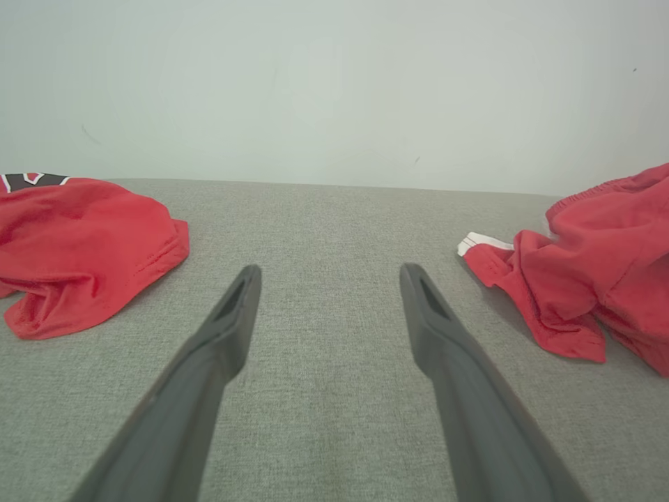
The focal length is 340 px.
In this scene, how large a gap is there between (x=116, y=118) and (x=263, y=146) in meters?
0.258

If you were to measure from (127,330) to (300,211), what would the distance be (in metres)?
0.219

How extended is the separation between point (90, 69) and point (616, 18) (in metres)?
0.902

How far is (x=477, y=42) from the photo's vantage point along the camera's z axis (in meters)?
0.586

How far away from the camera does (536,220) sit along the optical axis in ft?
1.387

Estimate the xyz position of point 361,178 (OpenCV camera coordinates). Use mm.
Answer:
(54, -144, 684)

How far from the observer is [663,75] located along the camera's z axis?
63.8cm

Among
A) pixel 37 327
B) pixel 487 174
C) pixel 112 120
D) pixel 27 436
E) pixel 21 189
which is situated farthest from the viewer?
pixel 487 174

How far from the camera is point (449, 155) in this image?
678 millimetres

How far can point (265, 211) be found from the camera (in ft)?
1.259

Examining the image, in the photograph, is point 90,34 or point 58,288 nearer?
point 58,288

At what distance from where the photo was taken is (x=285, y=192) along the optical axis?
44.0cm

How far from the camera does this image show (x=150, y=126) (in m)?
0.596

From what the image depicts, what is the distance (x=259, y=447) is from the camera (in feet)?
0.577

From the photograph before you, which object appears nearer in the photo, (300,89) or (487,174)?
(300,89)

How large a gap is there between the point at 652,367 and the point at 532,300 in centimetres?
9.6

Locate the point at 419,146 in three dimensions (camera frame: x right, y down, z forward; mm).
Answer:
(164, -202, 664)

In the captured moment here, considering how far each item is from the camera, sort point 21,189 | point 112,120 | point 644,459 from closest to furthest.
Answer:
point 644,459 → point 21,189 → point 112,120

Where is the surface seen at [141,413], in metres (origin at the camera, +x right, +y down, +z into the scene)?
(-0.036, 0.030, 0.060)

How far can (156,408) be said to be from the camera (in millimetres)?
61

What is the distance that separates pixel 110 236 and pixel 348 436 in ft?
0.765

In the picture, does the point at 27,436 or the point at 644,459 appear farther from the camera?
the point at 644,459

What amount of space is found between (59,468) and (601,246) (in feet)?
1.127
